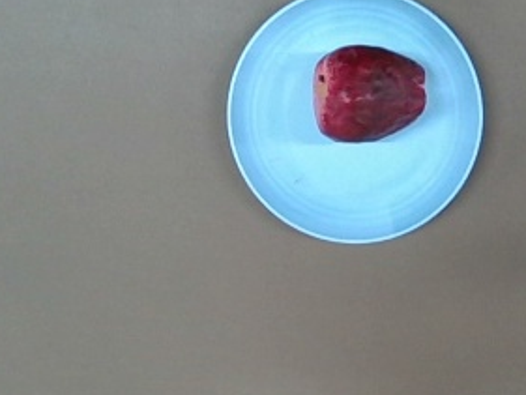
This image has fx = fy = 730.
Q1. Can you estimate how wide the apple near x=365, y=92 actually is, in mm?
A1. 82 mm.

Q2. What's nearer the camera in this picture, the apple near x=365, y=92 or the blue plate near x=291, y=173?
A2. The apple.

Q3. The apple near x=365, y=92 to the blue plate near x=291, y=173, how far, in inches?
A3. 4.6 in.

